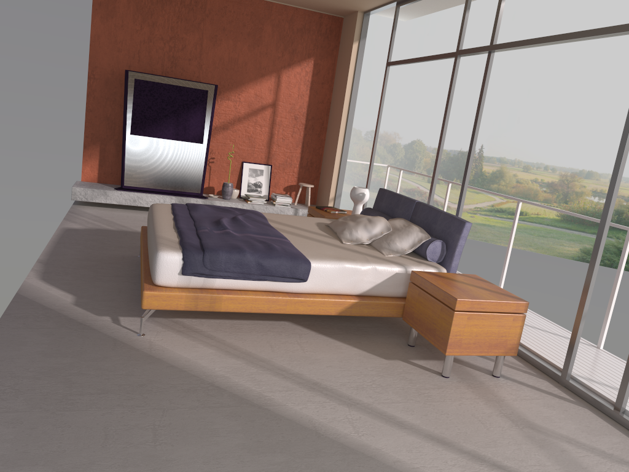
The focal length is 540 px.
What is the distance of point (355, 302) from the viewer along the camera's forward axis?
3983 millimetres

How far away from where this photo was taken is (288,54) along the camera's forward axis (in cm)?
809

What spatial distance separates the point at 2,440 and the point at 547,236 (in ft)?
76.6

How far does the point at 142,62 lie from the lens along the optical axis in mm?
7524

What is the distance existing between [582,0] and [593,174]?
6766mm

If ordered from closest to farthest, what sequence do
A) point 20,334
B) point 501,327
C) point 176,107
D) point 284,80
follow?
point 20,334 < point 501,327 < point 176,107 < point 284,80

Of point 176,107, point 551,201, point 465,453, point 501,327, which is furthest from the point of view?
point 551,201

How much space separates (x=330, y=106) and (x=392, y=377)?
5740 mm

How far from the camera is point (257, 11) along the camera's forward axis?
7.82 meters

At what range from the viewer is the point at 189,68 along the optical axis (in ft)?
25.3

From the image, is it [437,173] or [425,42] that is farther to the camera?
[425,42]

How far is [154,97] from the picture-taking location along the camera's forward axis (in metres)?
7.29

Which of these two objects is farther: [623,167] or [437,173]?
[437,173]

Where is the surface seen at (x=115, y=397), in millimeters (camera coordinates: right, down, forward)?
(-1020, 825, 2787)

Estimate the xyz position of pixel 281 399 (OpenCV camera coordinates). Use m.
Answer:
(-0.18, 0.90, 3.02)

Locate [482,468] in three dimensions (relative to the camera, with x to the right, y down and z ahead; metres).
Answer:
(0.82, 1.13, 2.65)

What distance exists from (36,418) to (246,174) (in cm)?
603

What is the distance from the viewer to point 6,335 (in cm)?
329

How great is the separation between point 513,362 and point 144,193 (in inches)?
208

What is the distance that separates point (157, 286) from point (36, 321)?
800mm

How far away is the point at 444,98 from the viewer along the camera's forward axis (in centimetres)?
2366

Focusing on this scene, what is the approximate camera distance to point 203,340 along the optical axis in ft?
11.9

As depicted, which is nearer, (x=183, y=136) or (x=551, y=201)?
(x=183, y=136)
